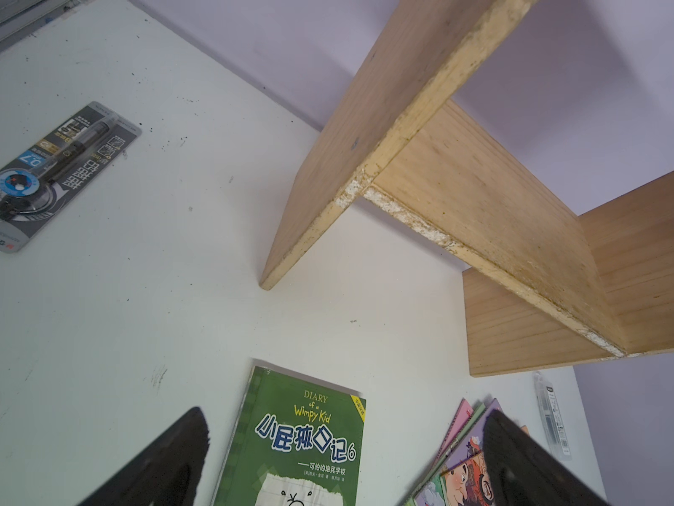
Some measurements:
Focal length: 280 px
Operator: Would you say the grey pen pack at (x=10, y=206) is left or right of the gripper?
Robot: left
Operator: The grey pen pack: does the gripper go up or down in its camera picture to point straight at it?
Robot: Up, in the camera frame.
